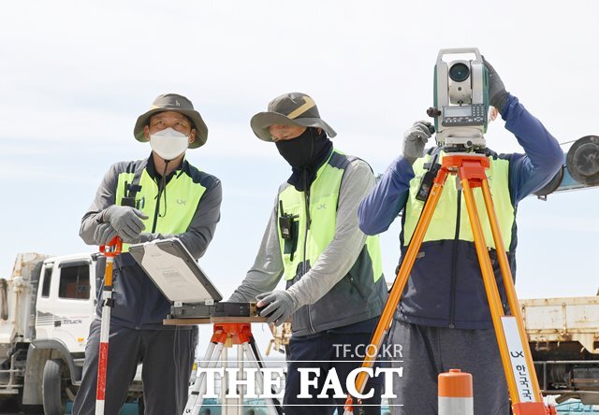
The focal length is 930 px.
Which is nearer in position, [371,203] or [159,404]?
[371,203]

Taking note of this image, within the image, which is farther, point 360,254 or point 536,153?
point 360,254

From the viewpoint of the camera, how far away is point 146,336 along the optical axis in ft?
15.5

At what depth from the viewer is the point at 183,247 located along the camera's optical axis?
4.09 metres

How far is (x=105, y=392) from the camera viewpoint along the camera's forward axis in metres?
4.64

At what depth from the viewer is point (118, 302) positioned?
4.74 m

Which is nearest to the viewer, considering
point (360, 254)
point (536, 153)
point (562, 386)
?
point (536, 153)

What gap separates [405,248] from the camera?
3754 mm

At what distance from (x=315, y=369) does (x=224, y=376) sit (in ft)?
1.66

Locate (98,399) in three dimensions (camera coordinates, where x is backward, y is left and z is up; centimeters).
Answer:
(-452, 97, -93)

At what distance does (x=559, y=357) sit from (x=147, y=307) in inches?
364

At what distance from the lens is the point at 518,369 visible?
3094 mm

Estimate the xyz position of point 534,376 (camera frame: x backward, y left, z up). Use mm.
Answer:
(-3076, -775, -556)

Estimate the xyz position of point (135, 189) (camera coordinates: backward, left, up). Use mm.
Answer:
(-4918, 865, 96)

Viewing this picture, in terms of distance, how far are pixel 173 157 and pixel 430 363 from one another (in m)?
1.91

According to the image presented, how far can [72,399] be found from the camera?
1523cm

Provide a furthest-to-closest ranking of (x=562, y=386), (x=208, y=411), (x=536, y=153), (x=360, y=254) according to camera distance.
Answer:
(x=562, y=386)
(x=208, y=411)
(x=360, y=254)
(x=536, y=153)

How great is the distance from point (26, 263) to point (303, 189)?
1251 centimetres

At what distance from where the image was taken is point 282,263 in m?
4.75

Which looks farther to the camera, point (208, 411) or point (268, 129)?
point (208, 411)

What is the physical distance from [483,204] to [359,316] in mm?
953

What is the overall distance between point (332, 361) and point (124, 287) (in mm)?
1165

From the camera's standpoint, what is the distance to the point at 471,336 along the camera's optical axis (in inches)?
143
